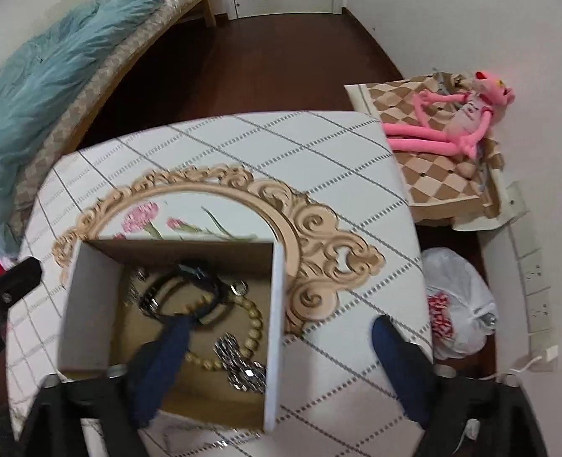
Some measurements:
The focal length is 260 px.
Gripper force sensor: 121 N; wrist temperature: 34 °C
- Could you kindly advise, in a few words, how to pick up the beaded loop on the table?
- Lift gently, avoiding tangles.
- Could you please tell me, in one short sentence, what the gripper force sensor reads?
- The gripper force sensor reads 121 N.
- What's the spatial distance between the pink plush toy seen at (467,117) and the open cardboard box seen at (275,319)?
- It comes to 64.5 centimetres.
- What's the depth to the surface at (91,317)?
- Looks like 17.9 centimetres.
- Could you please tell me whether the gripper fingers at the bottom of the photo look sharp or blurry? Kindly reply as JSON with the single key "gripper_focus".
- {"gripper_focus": "blurry"}
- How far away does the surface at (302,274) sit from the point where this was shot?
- About 22.3 centimetres.
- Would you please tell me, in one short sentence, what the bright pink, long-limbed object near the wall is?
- It is a pink plush toy with long limbs.
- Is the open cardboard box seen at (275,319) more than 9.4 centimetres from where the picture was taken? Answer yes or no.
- yes
